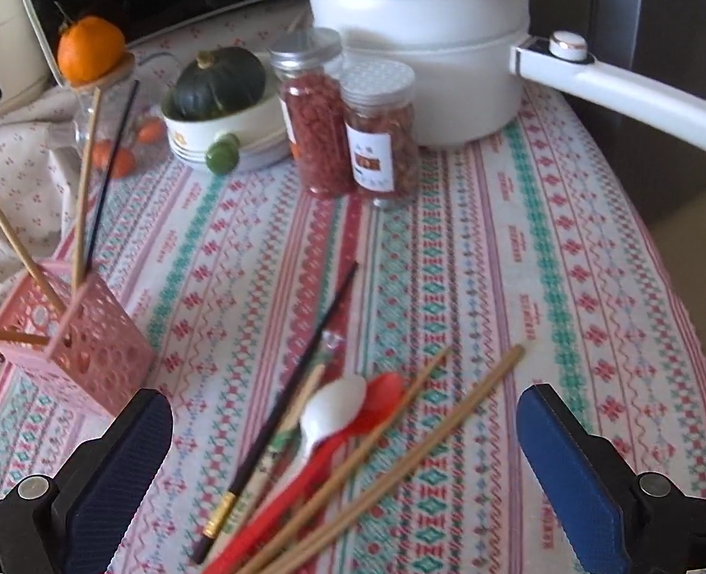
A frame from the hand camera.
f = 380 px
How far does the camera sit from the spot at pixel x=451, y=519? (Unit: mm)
230 mm.

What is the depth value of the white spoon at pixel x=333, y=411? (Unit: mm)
272 mm.

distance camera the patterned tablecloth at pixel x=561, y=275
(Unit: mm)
327 mm.

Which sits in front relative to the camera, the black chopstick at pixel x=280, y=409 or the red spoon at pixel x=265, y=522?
The red spoon.

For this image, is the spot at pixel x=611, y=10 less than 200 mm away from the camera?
No.

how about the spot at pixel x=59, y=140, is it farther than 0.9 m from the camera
No.

